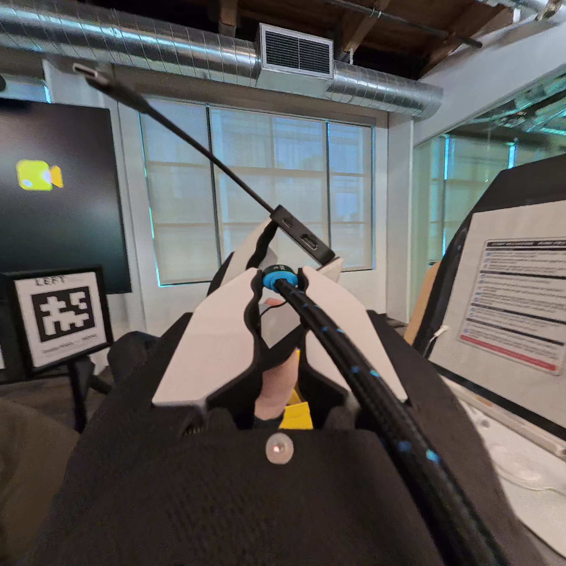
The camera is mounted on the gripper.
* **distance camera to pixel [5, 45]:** 1.73 meters
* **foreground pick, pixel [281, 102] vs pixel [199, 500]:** pixel [199, 500]
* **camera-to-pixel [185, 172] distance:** 2.76 meters
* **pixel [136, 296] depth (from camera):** 2.57 meters
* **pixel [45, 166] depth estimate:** 1.18 meters
